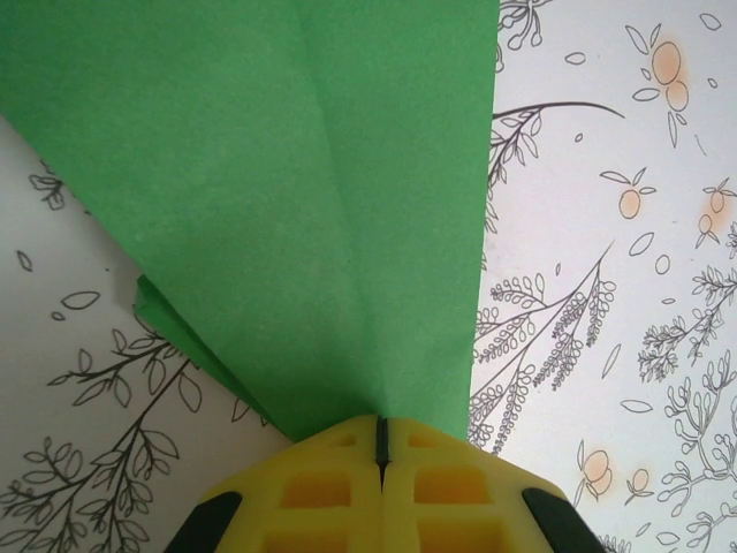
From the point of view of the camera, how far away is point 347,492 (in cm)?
6.9

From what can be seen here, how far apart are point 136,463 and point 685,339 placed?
151 millimetres

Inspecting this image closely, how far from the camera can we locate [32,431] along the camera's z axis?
7.1cm

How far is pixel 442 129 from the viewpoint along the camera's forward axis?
9.4cm

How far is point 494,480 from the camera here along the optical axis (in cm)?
6.5

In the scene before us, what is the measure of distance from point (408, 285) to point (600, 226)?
0.200 ft

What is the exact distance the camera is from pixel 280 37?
0.080 m

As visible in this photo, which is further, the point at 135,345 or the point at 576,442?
the point at 576,442

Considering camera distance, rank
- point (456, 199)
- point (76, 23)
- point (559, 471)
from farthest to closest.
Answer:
point (559, 471), point (456, 199), point (76, 23)

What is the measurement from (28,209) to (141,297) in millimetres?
21

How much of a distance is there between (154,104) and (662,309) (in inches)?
5.55

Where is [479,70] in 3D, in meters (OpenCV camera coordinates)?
(0.023, -0.045, 0.097)

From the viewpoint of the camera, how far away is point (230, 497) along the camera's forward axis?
62 mm

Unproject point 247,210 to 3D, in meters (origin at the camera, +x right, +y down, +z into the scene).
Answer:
(-0.022, -0.012, 0.080)

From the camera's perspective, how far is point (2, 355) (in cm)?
6.9

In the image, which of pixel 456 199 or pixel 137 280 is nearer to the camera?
pixel 137 280

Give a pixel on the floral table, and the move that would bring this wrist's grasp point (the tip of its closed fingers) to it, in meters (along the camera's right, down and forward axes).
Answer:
(599, 288), offset (0.060, -0.031, 0.027)

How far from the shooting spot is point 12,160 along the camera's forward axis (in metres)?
0.068
